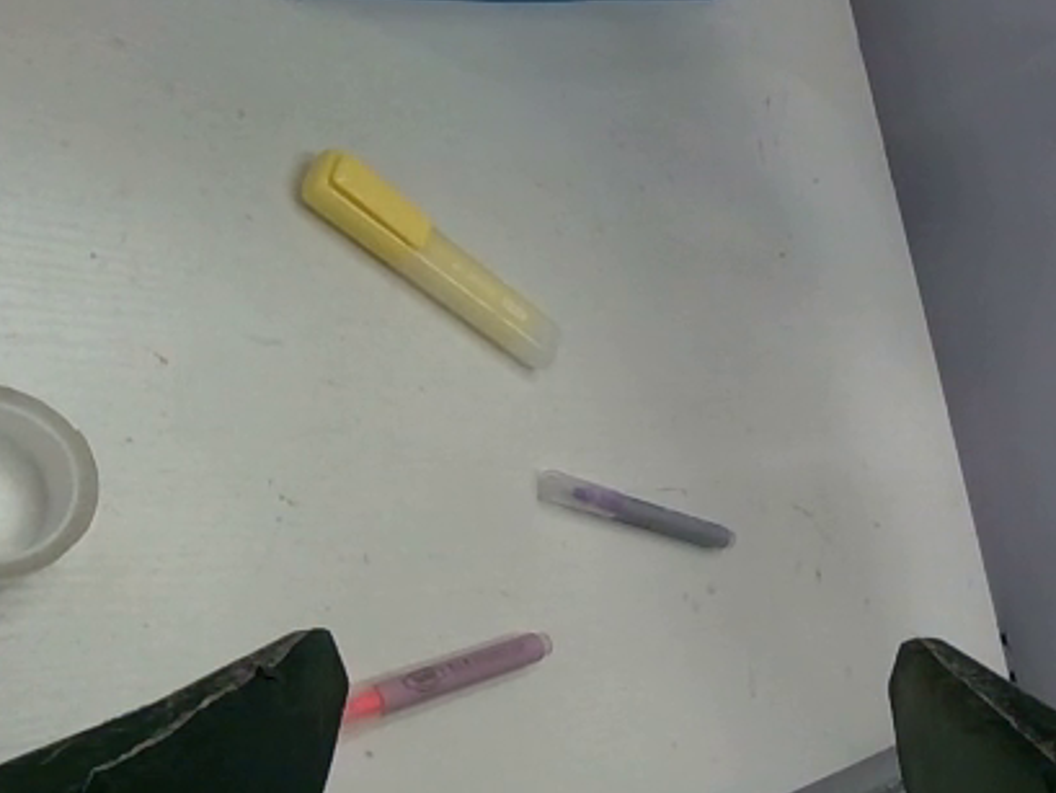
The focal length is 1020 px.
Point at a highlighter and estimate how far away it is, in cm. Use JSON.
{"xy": [344, 189], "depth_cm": 35.3}
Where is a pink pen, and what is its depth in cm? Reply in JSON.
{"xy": [429, 680], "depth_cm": 35.1}
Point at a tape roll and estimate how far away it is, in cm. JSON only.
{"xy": [29, 427], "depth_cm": 26.3}
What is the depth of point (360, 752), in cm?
33.0
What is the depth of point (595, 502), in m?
0.432
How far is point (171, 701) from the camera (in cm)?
11.2
